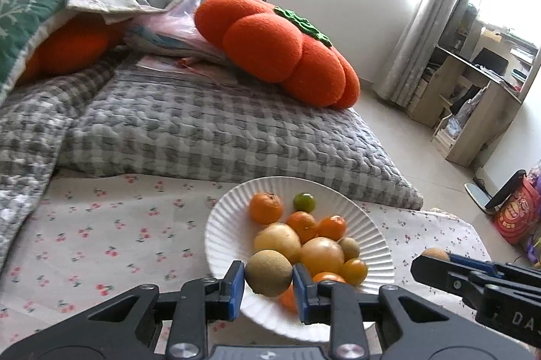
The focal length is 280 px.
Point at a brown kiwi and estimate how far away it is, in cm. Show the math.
Pixel: (269, 273)
Opposite edges: (268, 250), (268, 296)
Apparent size = 296 − 250 = 46 px
Actual size ≈ 2.6 cm
Distance = focal length × actual size ÷ apparent size = 280 × 2.6 ÷ 46 = 15.8 cm
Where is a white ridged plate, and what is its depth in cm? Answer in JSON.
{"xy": [223, 233], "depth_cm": 28.8}
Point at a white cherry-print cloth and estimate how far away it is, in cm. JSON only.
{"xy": [99, 233], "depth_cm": 27.7}
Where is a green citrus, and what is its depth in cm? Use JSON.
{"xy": [303, 202], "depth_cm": 33.5}
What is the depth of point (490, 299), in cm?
9.8
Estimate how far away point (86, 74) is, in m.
0.410
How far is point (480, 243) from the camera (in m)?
0.477
